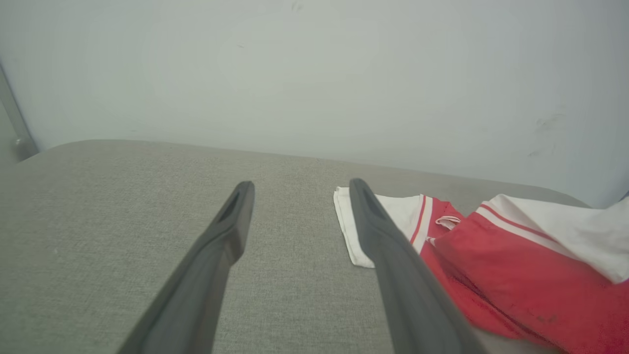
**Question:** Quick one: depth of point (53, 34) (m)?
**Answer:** 0.472 m

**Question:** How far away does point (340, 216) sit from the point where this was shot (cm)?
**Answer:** 30.6 cm

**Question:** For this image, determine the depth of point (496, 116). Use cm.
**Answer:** 63.5 cm

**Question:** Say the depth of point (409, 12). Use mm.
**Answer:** 504 mm

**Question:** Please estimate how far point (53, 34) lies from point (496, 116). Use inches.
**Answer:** 42.3 in

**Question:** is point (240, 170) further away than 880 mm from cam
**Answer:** no

